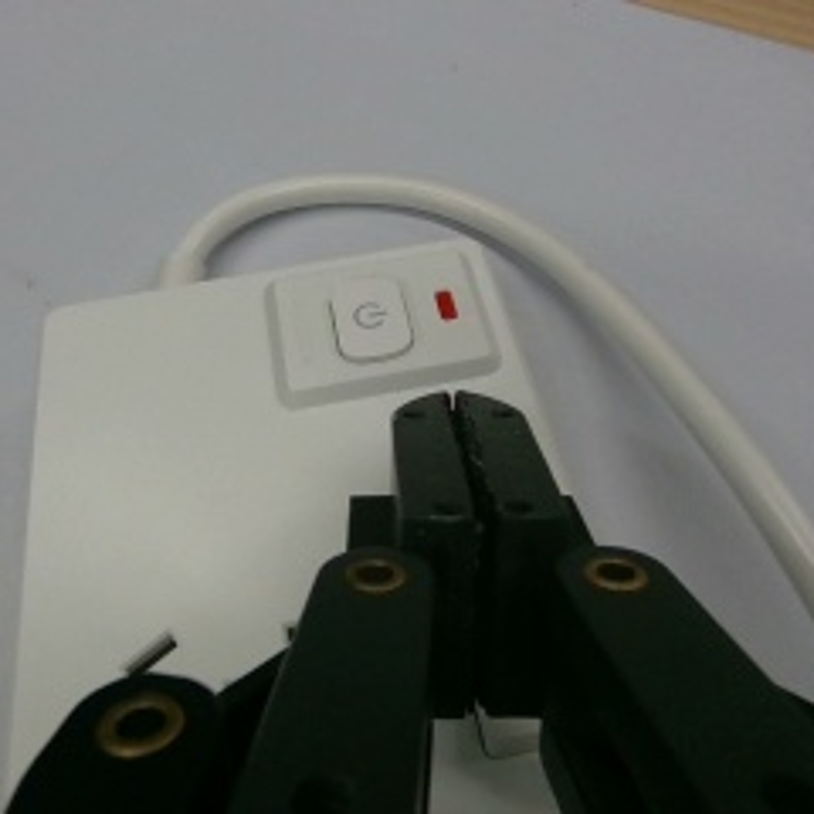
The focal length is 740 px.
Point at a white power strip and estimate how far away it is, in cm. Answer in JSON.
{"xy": [228, 384], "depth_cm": 12.6}
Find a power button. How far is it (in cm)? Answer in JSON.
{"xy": [367, 303], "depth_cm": 13.1}
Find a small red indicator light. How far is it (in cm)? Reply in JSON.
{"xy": [446, 306], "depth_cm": 13.1}
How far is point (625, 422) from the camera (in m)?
0.15
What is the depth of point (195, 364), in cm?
12.9
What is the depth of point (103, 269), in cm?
17.6
